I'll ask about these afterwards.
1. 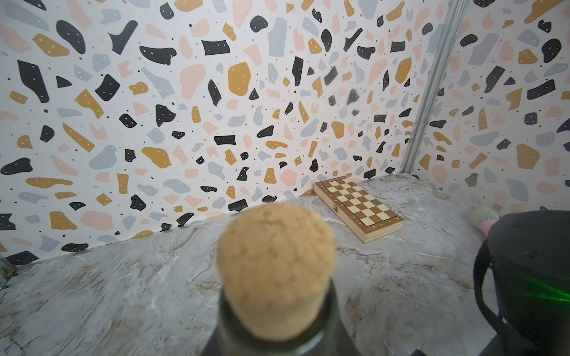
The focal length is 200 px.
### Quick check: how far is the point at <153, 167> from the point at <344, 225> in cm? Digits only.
49.5

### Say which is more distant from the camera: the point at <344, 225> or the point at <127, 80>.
point at <344, 225>

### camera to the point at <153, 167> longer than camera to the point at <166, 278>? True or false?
True

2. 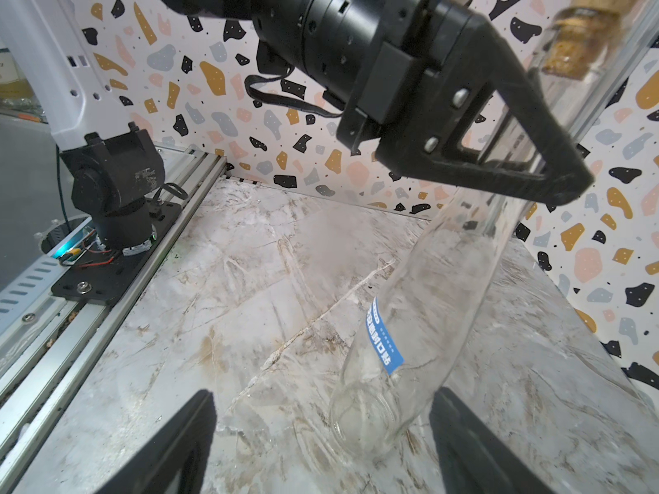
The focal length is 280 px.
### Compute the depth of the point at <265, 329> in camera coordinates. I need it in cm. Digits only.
34.5

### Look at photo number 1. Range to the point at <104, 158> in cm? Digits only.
42.9

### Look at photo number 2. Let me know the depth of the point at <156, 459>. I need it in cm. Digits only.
6.4

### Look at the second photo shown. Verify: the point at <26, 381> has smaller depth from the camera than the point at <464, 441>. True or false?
False

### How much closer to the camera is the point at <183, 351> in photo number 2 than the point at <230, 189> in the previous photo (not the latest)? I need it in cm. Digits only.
27.2

